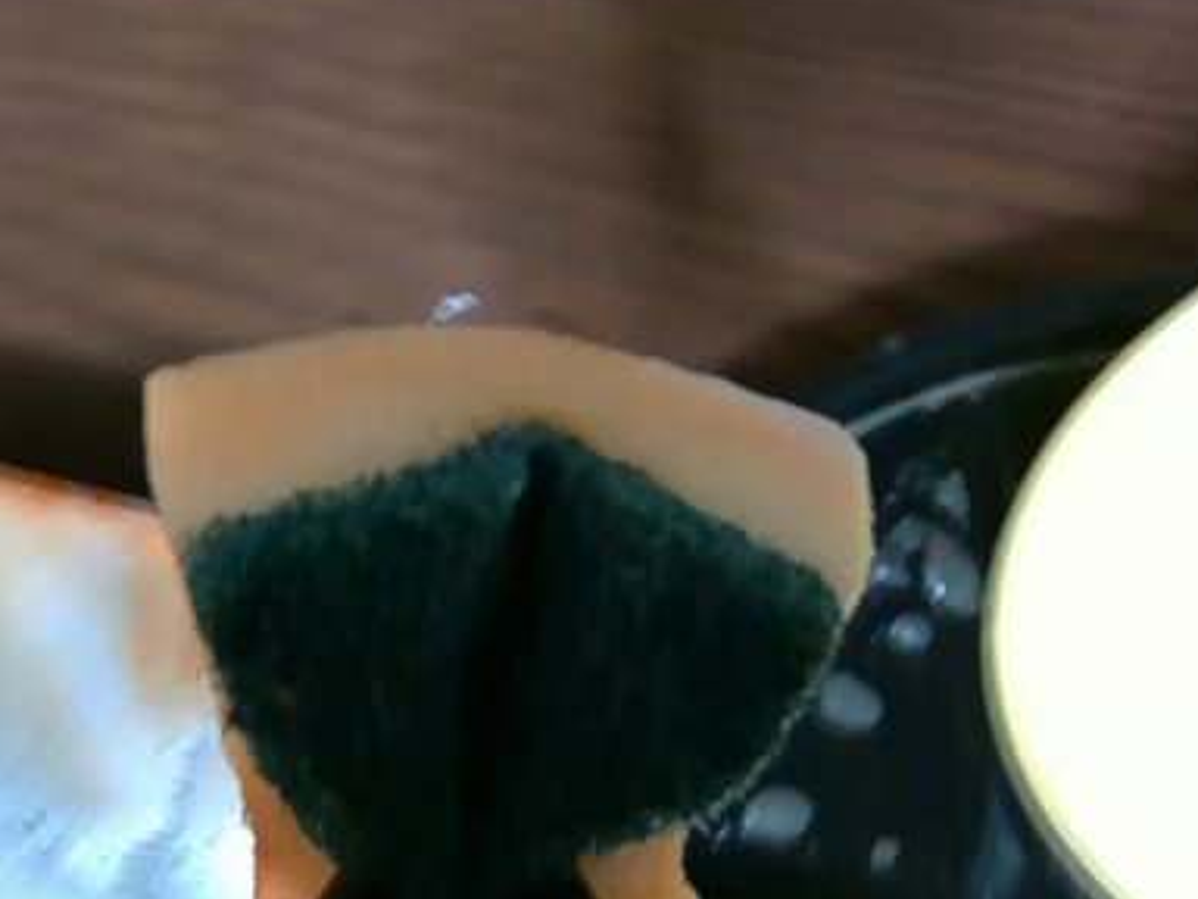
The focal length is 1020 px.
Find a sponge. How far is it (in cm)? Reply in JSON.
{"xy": [519, 535], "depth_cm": 8.3}
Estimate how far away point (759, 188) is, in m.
0.236
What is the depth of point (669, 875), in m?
0.093
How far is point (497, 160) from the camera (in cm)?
24.3
